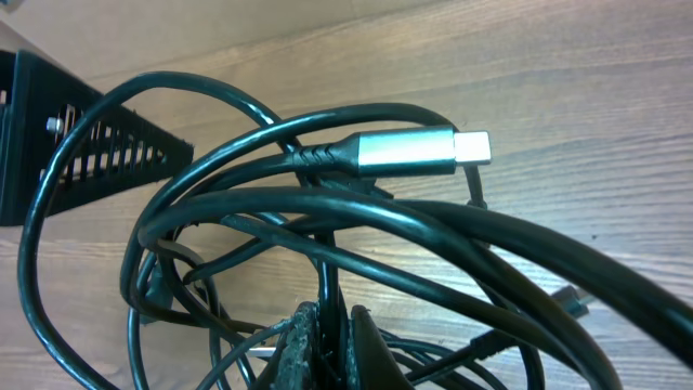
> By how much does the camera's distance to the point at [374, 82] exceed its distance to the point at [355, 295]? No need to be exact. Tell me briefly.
113 mm, approximately.
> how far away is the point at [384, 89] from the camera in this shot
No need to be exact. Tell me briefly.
It's about 482 mm away.
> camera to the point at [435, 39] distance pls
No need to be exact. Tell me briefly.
About 487 mm from the camera.
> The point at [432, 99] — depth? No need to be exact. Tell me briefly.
Close to 449 mm.
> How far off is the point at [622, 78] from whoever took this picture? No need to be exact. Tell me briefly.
377 mm, roughly.
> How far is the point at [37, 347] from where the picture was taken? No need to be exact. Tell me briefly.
Roughly 510 mm from the viewpoint.
